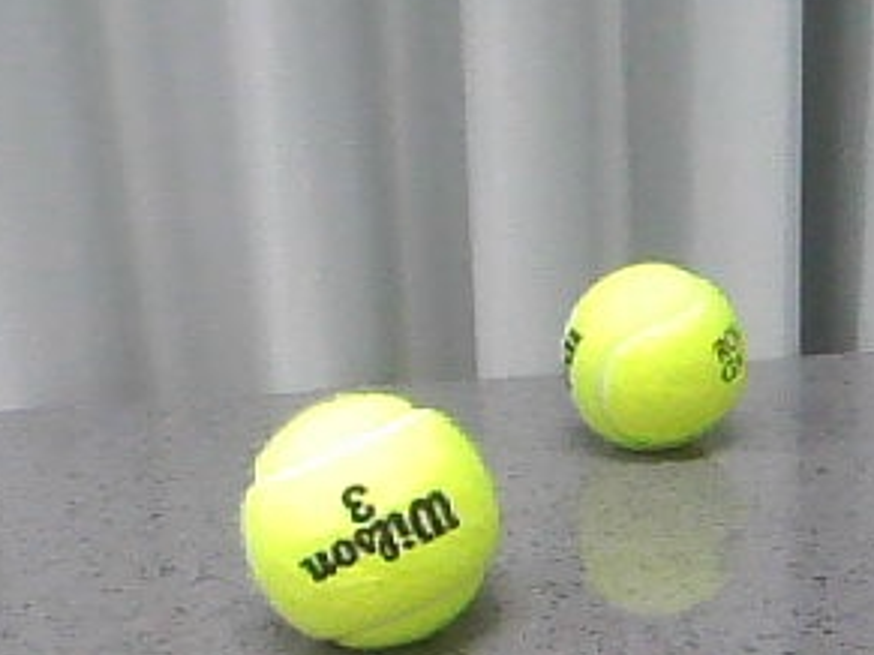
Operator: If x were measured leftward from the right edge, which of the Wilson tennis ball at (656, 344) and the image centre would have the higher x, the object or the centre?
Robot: The centre
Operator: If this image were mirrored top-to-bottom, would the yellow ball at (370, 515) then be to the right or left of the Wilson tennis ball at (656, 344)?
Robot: Left
